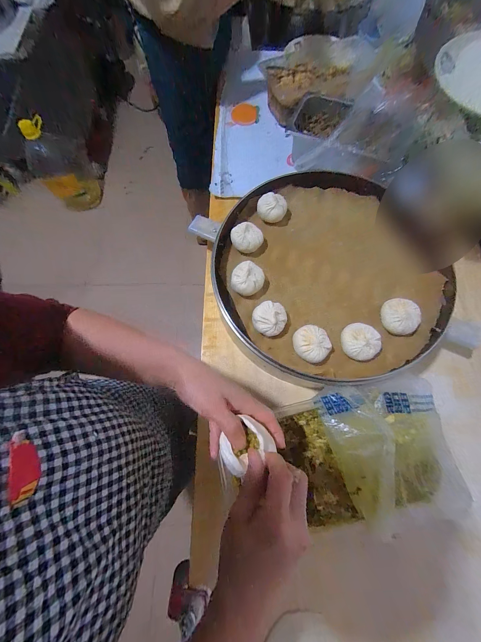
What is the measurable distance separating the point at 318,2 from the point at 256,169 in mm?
715

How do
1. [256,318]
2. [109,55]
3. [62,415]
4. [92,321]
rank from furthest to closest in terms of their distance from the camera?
[109,55]
[256,318]
[92,321]
[62,415]

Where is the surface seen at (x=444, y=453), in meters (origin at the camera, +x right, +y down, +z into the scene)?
(0.282, 0.182, 0.330)

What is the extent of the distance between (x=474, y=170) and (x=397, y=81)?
0.442 m

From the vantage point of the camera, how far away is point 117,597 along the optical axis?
0.194 m

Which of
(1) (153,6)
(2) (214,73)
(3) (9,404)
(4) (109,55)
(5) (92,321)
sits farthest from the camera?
(2) (214,73)

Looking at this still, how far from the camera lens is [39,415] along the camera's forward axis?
191 mm

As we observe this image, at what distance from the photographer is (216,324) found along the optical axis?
50.8cm

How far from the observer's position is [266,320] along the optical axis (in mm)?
400

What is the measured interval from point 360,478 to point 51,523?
1.073 feet

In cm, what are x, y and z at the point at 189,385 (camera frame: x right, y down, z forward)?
(-5.3, 6.7, 25.3)

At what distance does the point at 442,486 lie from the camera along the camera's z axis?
32.1cm

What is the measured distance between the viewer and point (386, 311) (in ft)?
1.372

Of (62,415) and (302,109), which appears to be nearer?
(62,415)

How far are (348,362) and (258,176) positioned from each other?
53.6cm

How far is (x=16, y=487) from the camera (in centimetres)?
15.8

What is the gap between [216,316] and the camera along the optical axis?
51.0cm

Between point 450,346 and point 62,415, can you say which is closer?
point 62,415

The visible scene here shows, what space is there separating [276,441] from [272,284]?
0.282 m

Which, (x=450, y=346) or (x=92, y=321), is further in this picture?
(x=450, y=346)

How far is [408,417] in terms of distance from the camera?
1.136ft

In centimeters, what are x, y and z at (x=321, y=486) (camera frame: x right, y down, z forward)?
(11.5, 23.2, 33.8)

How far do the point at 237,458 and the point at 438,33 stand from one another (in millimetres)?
1087
